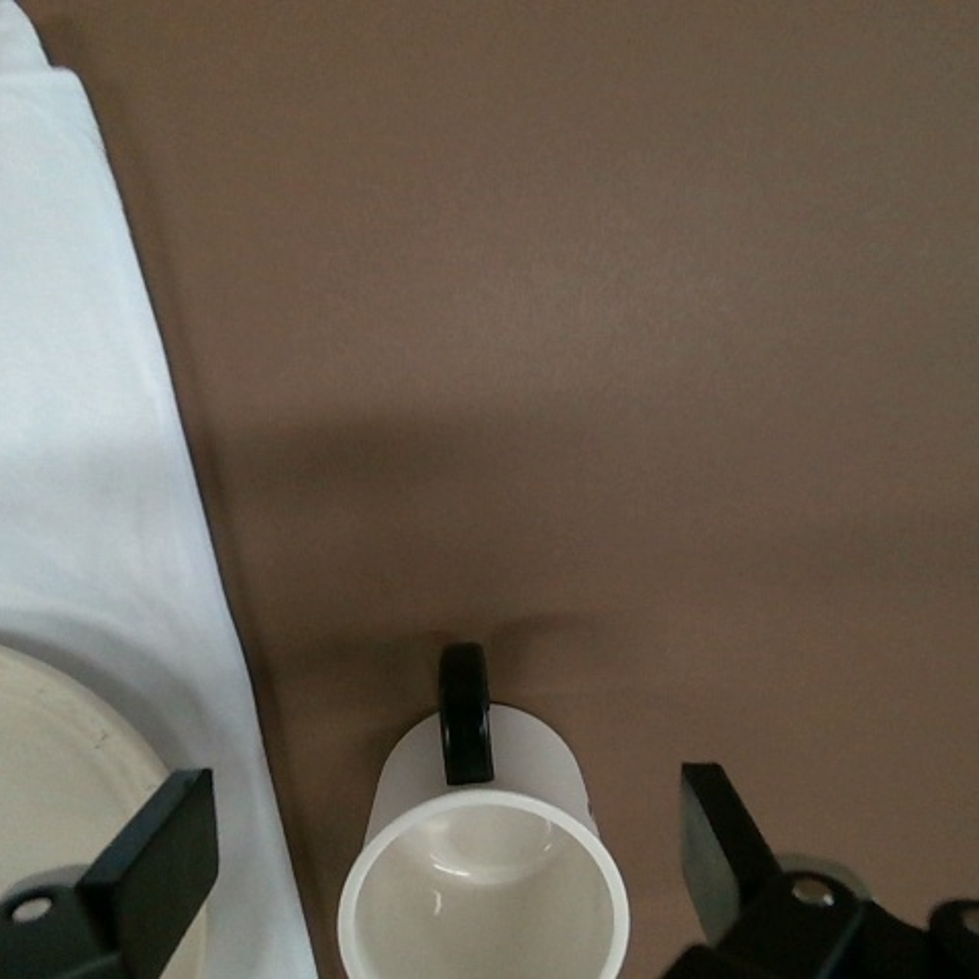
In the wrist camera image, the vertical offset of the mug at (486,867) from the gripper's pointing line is 120 mm down.
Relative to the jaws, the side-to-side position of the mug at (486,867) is 6 mm right.
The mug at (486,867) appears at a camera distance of 337 mm.
